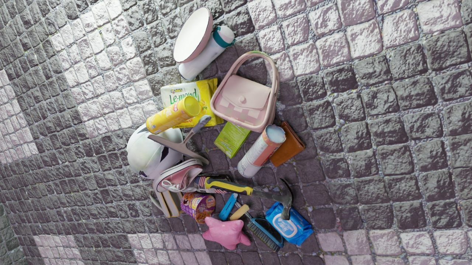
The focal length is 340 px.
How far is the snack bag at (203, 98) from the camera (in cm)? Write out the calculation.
Opposite edges: (160, 94), (217, 86)
True size across the line of sight ≈ 20.0 cm
Size in the image = √((217 - 160)² + (94 - 86)²) = 58 px
Distance from the camera = focal length × true size / size in the image = 340 × 20.0 / 58 = 117.2 cm
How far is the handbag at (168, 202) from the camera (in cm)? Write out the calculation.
Opposite edges: (149, 195), (182, 195)
True size across the line of sight ≈ 13.9 cm
Size in the image = 182 - 149 = 33 px
Distance from the camera = focal length × true size / size in the image = 340 × 13.9 / 33 = 143.2 cm
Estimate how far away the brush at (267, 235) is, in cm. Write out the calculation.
Opposite edges: (251, 218), (281, 247)
True size across the line of sight ≈ 14.7 cm
Size in the image = √((281 - 251)² + (247 - 218)²) = 42 px
Distance from the camera = focal length × true size / size in the image = 340 × 14.7 / 42 = 119.0 cm
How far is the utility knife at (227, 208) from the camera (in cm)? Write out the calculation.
Opposite edges: (236, 193), (221, 220)
True size across the line of sight ≈ 11.4 cm
Size in the image = √((236 - 221)² + (220 - 193)²) = 31 px
Distance from the camera = focal length × true size / size in the image = 340 × 11.4 / 31 = 125.0 cm
